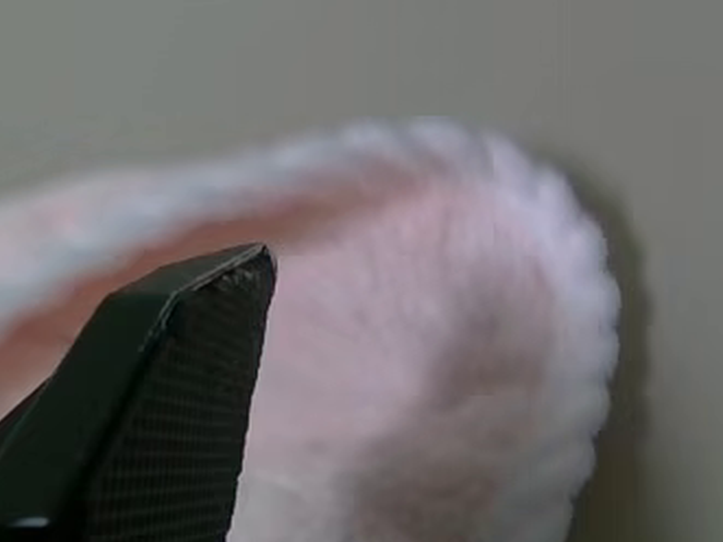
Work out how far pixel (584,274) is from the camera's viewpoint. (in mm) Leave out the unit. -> 130
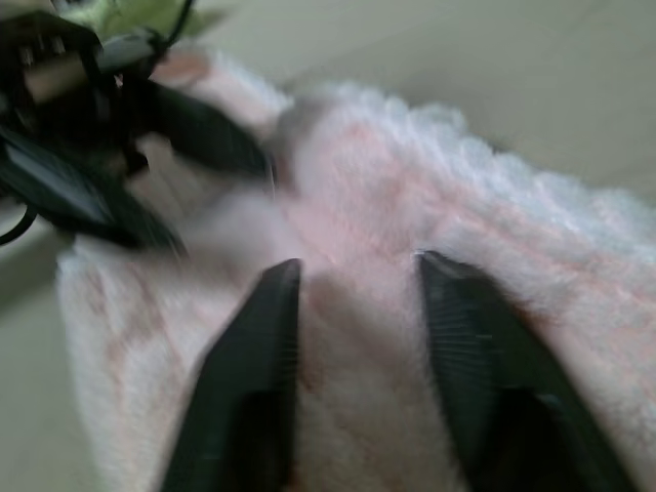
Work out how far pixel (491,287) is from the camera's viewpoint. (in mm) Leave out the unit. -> 78
